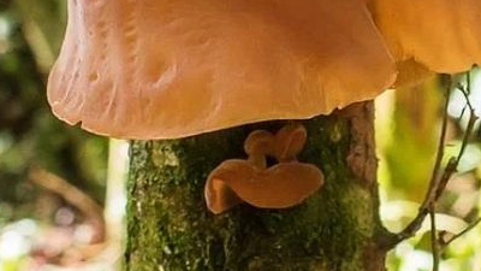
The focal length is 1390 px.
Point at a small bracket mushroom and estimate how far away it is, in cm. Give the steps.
Location: (260, 186)
Endpoints: (205, 189), (322, 181)
Size in the image = √((322 - 205)² + (189 - 181)²) = 117 px
Real size ≈ 3.8 cm
Distance from the camera = focal length · real size / size in the image = 1390 · 3.8 / 117 = 45.1 cm
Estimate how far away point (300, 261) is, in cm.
46.5
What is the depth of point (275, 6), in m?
0.423
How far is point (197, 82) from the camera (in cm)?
41.2
